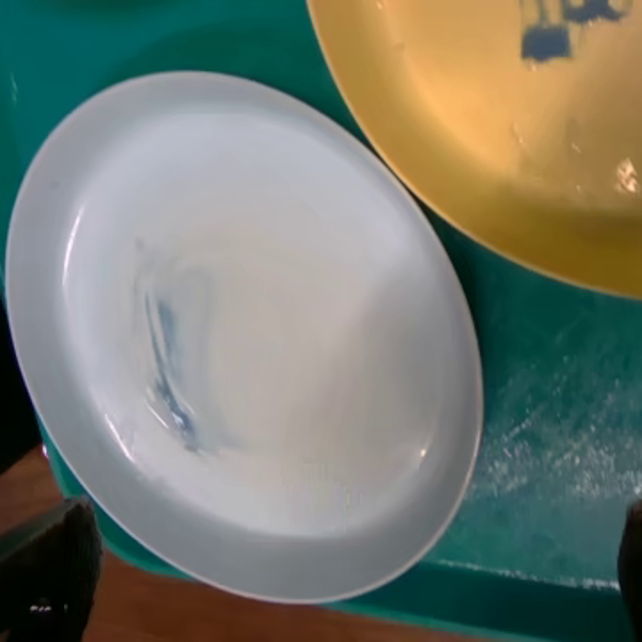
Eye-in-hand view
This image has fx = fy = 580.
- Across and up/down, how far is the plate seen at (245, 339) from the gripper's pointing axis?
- 4.1 centimeters to the left; 2.2 centimeters down.
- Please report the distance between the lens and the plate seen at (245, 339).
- Roughly 20.8 centimeters.
